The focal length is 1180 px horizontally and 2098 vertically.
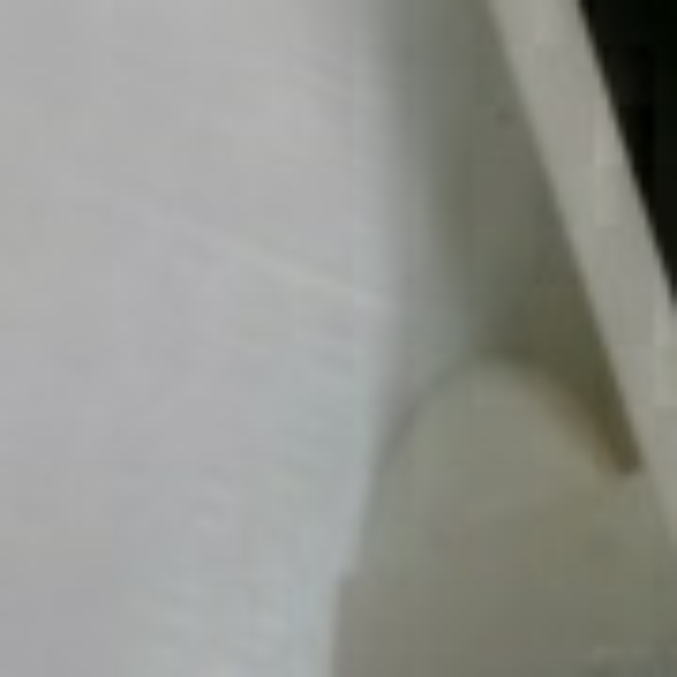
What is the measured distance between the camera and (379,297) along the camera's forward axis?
13.9 centimetres

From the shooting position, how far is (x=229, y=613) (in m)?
0.147

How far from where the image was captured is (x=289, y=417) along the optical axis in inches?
5.61

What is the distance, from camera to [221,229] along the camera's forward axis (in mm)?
140

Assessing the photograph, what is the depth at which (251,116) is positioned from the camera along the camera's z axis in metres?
0.138

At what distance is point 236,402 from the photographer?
14.3 cm

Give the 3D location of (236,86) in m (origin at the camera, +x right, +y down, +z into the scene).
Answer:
(-0.011, -0.016, 0.138)

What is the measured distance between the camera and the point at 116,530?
14.7cm

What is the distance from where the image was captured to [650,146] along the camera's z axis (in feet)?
0.434

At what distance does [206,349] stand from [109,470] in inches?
0.57

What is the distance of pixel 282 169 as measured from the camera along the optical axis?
138mm

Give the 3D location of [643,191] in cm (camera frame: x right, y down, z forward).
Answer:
(3.5, -0.9, 13.3)

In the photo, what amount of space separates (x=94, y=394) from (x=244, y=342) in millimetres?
18

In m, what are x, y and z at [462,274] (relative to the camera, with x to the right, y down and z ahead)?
(0.014, -0.004, 0.137)

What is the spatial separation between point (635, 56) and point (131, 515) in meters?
0.067

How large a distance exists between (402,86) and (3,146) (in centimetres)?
4.6
